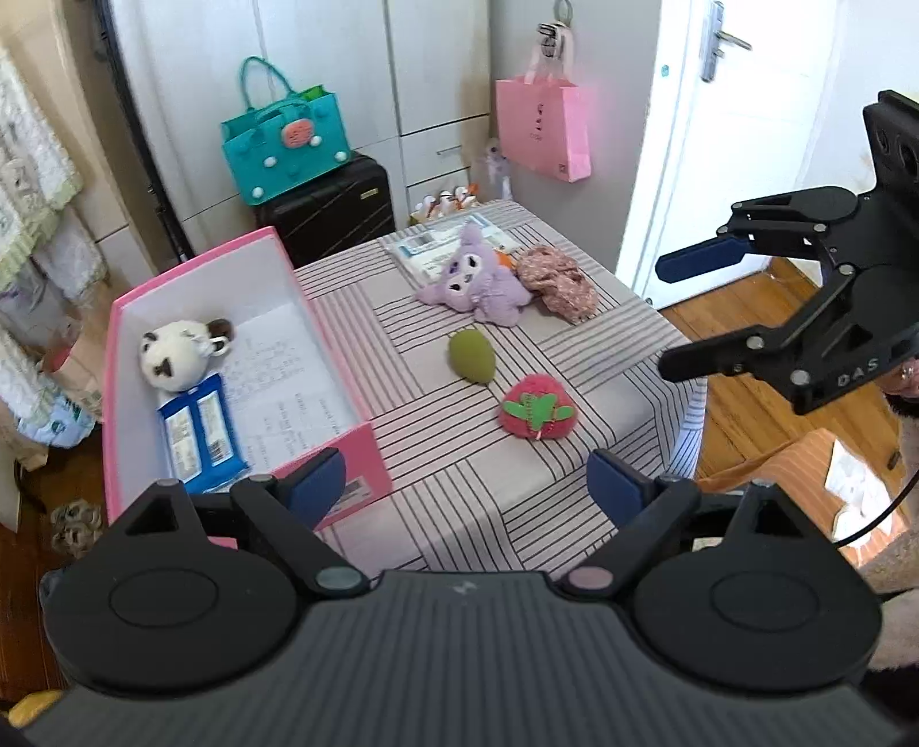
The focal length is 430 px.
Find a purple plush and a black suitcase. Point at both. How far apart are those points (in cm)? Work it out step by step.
Purple plush: pixel (474, 281), depth: about 44.2 cm
Black suitcase: pixel (343, 208), depth: about 100.4 cm
Difference in the image plane: about 42.3 cm
Depth difference = 100.4 - 44.2 = 56.2 cm
Straight-line distance = sqrt(difference in the image plane^2 + depth difference^2) = sqrt(42.3^2 + 56.2^2) = 70.3 cm
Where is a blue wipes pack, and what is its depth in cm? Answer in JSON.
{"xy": [202, 445], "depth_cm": 34.0}
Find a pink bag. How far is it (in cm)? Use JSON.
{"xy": [540, 110], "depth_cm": 99.1}
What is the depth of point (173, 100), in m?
0.730
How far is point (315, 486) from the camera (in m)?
0.117
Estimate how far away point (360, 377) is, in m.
0.415
